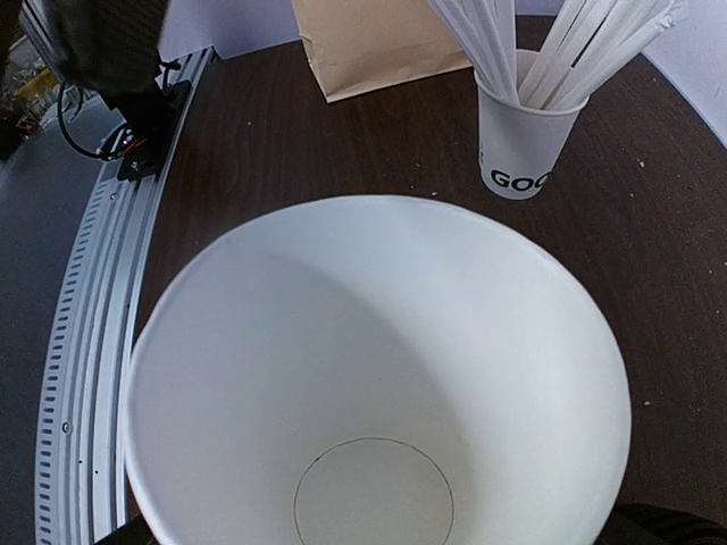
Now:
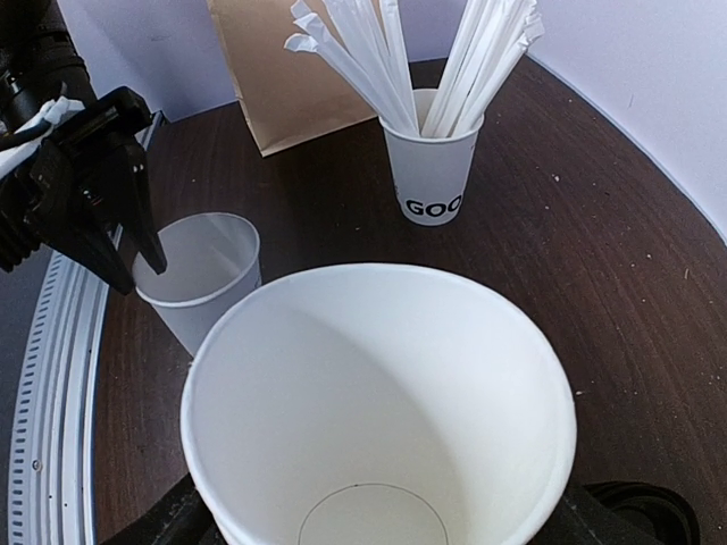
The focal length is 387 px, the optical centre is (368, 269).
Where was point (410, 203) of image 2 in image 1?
[495, 174]
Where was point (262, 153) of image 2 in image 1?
[328, 99]
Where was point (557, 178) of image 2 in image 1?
[642, 164]
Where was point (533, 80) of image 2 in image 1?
hidden
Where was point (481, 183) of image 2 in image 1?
[565, 158]
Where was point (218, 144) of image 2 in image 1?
[278, 86]
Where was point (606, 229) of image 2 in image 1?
[687, 228]
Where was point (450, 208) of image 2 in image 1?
[537, 184]
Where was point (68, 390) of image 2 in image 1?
[103, 347]
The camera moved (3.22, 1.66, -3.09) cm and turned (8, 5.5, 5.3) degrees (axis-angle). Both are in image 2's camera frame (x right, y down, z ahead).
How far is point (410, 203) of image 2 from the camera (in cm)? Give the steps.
In image 1: (495, 174)
Lens distortion: too large to triangulate
Estimated depth ~ 35.6 cm
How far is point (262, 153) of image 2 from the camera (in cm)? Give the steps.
In image 1: (328, 99)
Lens distortion: too large to triangulate
Estimated depth ~ 46.9 cm
